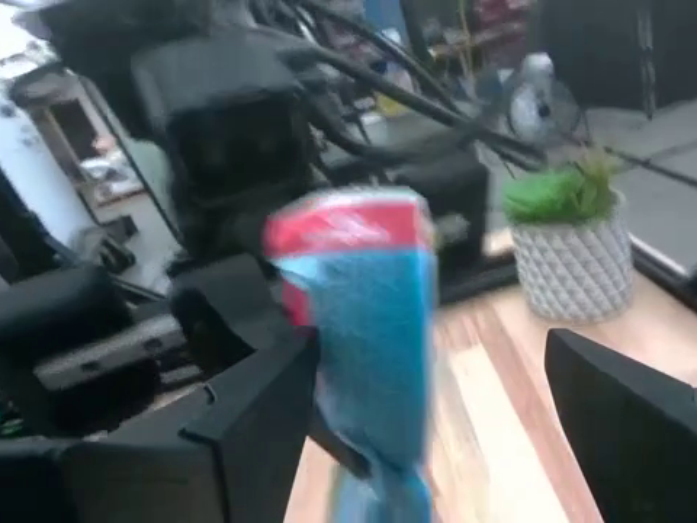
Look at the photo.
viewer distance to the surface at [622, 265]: 19.9 inches
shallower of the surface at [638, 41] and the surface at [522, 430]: The surface at [522, 430]
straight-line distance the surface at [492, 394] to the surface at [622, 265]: 8.2 inches
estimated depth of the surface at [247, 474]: 2.7 inches
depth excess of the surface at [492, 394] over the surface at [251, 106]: 12.5 inches
